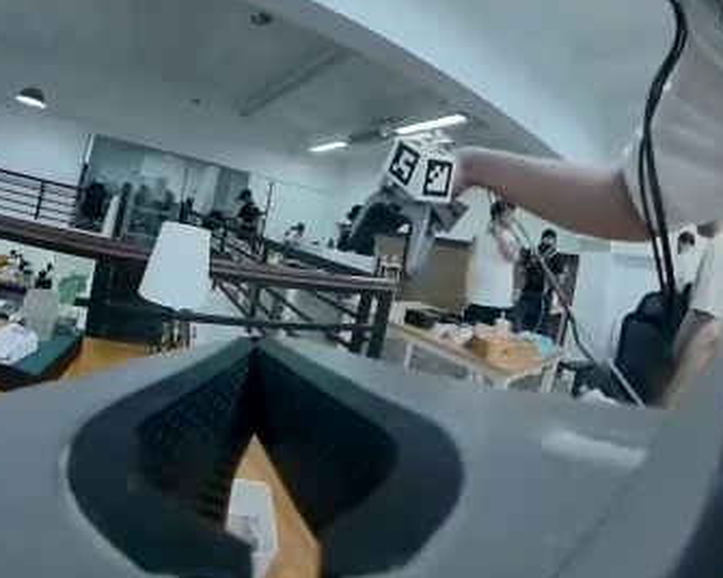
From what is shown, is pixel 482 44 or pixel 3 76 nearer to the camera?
pixel 482 44

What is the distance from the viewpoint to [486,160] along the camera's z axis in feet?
1.58

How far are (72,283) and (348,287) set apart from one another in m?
1.15

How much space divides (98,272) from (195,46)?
13.269ft

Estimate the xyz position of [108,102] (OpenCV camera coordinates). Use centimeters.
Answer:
(-385.5, -274.2, 345.4)

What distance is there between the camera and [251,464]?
1.918 feet

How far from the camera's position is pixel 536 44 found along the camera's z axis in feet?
7.46

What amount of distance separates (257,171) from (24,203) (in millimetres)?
4277

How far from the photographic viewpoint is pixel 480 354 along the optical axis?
64.55 inches

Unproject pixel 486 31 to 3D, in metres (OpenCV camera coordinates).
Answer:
(0.983, -1.633, 1.815)

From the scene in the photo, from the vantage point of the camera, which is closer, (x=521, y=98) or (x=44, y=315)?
(x=44, y=315)

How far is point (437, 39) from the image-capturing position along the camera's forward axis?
4.947 ft

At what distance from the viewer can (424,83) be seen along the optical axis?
168.6cm

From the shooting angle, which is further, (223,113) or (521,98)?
(223,113)

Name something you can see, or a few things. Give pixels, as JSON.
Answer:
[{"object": "container", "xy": [249, 523]}]

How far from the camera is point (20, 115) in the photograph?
9.313 feet

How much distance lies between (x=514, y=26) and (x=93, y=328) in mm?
3256

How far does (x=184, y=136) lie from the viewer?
437.3cm
